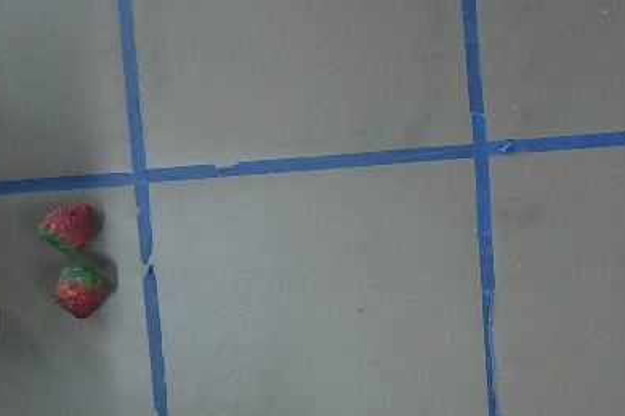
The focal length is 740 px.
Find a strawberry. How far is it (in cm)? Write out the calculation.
Location: (82, 292)
Edge pixels: (59, 276), (102, 305)
Size in pixels = sqrt((102 - 59)^2 + (305 - 276)^2) = 52 px
True size: about 3.4 cm
Depth = focal length * true size / size in pixels = 740 * 3.4 / 52 = 48.4 cm
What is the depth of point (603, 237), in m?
0.528
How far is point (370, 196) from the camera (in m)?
0.529
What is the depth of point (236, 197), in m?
0.530
